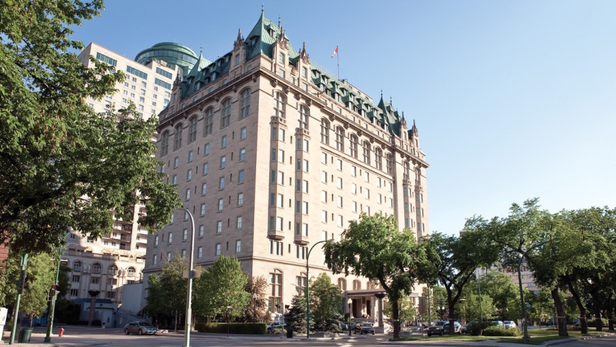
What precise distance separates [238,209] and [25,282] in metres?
27.2

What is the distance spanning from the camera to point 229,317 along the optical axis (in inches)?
2015

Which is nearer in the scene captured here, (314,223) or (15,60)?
(15,60)

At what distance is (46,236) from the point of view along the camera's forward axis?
22.6m

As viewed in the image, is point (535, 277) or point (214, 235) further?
point (214, 235)

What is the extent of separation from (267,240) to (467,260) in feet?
92.5

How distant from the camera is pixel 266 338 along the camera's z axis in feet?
138

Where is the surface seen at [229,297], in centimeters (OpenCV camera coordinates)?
(-868, 1377, 5034)

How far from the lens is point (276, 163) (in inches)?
2581

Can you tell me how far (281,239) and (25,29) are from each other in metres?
50.3

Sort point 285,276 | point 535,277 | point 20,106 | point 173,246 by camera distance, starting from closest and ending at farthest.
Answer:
point 20,106 < point 535,277 < point 285,276 < point 173,246

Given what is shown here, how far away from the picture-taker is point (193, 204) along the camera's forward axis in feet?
236

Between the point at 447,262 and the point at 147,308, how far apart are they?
4083 cm

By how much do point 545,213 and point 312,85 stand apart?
145 feet

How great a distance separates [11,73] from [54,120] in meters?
2.73

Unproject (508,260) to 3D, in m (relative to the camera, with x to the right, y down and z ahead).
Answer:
(19.68, 8.52, 44.59)

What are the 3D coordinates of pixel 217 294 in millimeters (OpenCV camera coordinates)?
(-10034, 13301, 50094)

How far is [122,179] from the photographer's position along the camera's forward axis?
19875mm

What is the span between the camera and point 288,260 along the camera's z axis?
6381 cm

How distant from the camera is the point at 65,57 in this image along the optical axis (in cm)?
1817

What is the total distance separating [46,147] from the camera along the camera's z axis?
17.1 meters

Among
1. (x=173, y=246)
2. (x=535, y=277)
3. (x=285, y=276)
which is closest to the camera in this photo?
(x=535, y=277)
